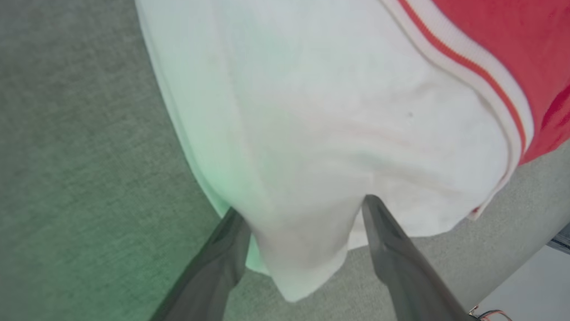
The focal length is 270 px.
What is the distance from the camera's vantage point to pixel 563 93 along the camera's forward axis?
136 millimetres

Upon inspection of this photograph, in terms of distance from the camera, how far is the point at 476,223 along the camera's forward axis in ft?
0.499

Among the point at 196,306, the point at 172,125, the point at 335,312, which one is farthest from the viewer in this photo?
the point at 335,312

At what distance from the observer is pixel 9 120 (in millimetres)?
76

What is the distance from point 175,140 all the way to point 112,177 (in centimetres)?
2.1

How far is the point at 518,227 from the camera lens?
174 mm

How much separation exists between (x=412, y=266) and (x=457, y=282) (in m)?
0.138

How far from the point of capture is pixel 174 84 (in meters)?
0.081

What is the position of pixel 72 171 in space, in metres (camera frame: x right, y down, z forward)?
(-0.061, 0.003, 0.082)

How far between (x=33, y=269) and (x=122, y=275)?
0.024 meters

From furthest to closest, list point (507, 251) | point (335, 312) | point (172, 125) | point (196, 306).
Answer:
1. point (507, 251)
2. point (335, 312)
3. point (172, 125)
4. point (196, 306)

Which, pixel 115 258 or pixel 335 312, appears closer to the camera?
pixel 115 258

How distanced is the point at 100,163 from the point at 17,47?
35mm

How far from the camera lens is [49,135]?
0.079 m

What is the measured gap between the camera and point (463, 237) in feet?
0.495

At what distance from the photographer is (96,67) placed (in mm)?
78

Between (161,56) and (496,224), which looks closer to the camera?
(161,56)

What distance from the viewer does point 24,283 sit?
86mm

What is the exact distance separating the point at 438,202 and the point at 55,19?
15.3 centimetres

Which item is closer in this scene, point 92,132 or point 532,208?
point 92,132

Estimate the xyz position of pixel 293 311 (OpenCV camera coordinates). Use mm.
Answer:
(4, 68, 122)

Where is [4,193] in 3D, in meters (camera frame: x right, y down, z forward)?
(-0.078, 0.009, 0.079)
